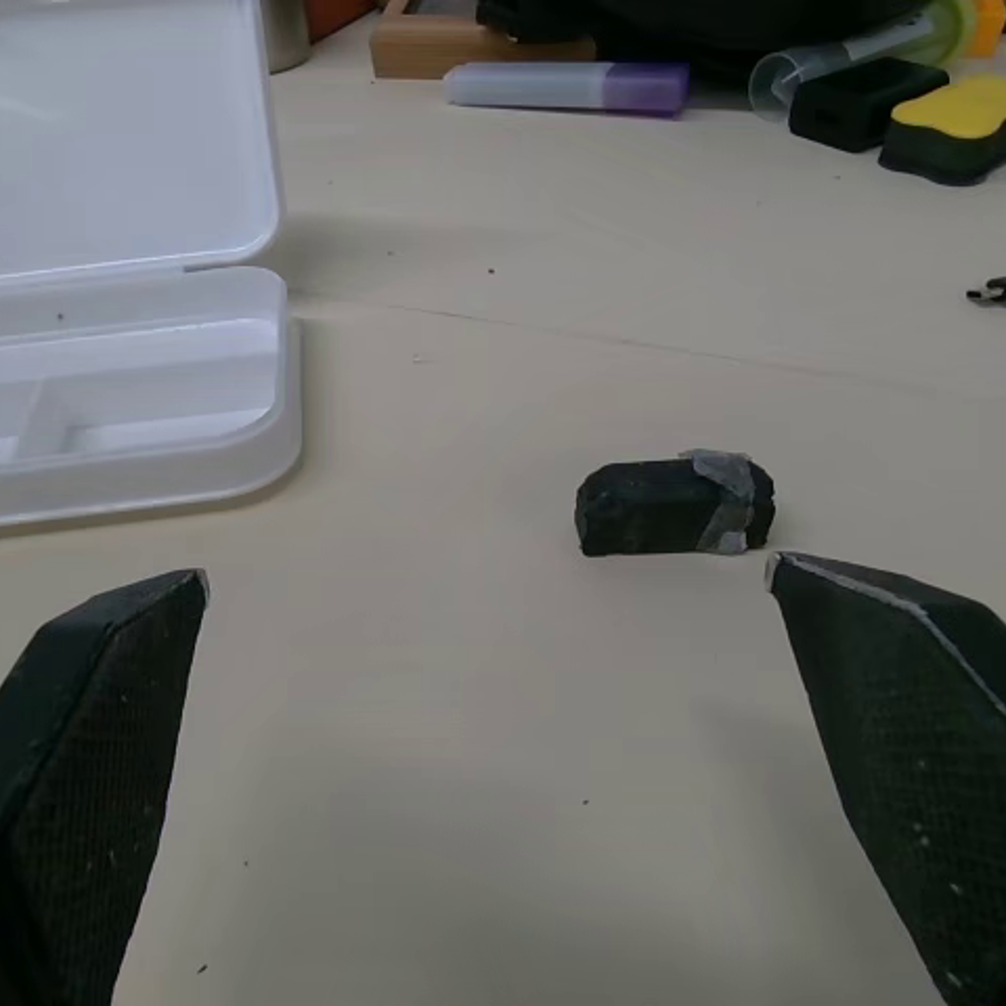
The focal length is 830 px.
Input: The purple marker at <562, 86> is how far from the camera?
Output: About 0.388 m
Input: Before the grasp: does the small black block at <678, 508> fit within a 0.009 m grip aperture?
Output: No
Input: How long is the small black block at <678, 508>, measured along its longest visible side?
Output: About 0.041 m
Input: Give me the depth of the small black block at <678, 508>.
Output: About 0.172 m
